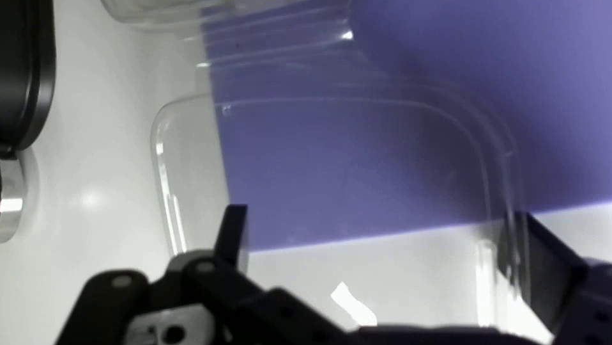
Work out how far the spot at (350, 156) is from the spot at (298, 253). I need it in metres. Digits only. 0.055
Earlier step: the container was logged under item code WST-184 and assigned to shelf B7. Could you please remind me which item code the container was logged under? WST-184
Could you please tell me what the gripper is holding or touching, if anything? Apparently a clear plastic container
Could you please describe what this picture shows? A black gripper is at a clear, rounded rectangular plastic container over a white surface and a purple-blue area, with part of another clear item at the top and a dark object at the left edge.
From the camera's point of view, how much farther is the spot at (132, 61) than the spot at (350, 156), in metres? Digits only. 0.100
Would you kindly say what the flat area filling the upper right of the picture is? A flat purple-blue surface or sheet
